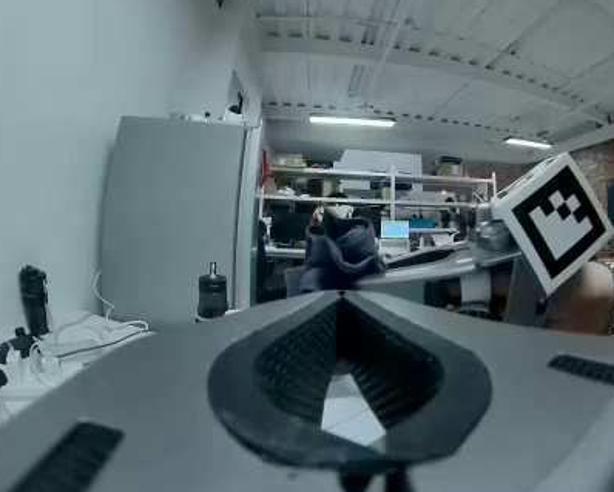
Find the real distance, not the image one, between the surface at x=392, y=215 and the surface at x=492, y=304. ~340.7 cm
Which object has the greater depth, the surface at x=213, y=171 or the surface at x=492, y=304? Looks like the surface at x=213, y=171.
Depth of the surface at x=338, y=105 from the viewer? The surface at x=338, y=105 sits about 309.2 cm away.
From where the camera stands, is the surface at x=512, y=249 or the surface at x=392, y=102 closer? Pretty sure it's the surface at x=512, y=249.
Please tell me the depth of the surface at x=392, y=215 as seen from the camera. Somewhere near 331.5 cm.
